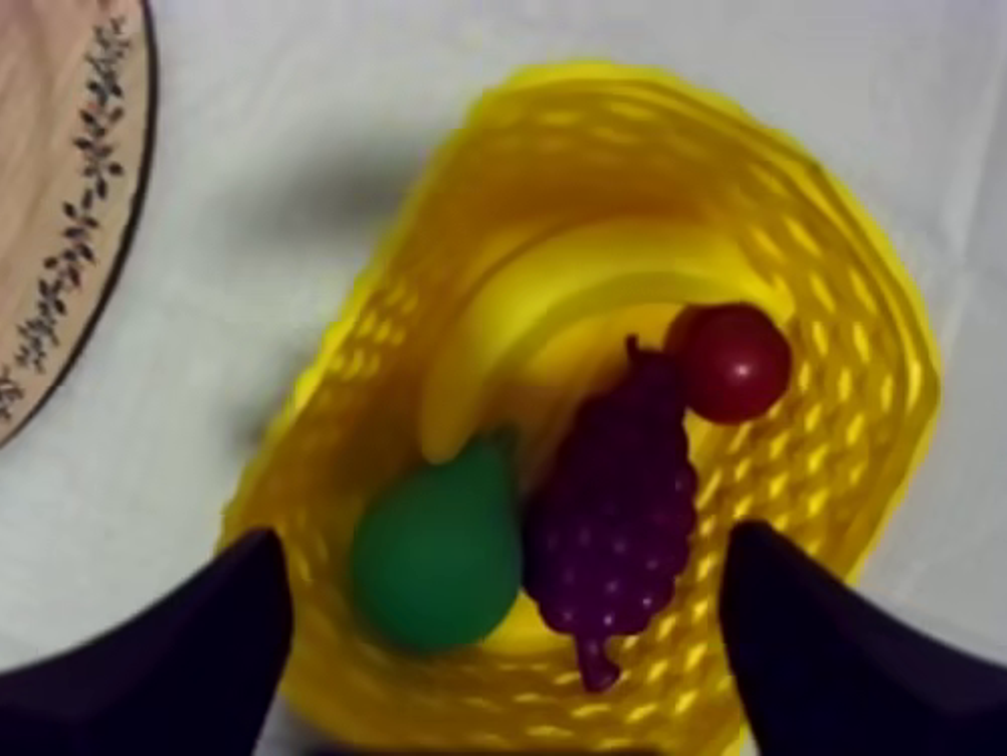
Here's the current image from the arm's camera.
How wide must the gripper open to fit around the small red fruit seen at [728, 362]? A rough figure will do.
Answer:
Approx. 4 cm
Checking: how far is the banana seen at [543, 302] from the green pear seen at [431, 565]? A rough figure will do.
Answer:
Approx. 10 cm
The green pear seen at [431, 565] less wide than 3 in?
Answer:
Yes
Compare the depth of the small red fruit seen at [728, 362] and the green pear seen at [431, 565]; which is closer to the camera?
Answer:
The green pear
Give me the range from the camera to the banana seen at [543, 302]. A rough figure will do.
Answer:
Approx. 28 cm
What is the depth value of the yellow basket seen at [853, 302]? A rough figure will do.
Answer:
Approx. 26 cm
